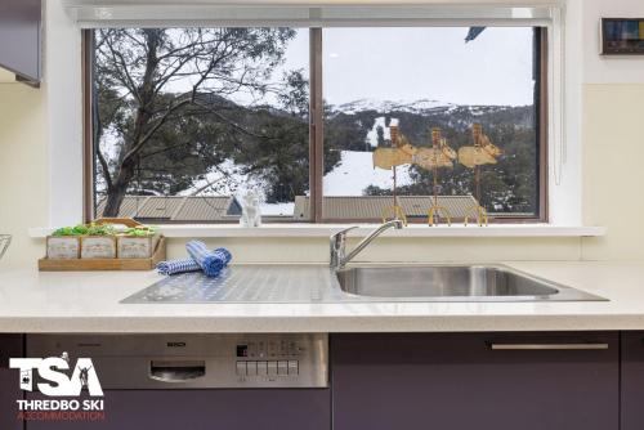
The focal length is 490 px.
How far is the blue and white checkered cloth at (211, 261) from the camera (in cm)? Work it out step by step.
Opposite edges: (185, 245), (230, 259)
Real size: about 14.4 cm
Size in the image = sqrt((230 - 185)^2 + (259 - 245)^2) = 47 px
Distance = focal length * real size / size in the image = 490 * 14.4 / 47 = 150.1 cm
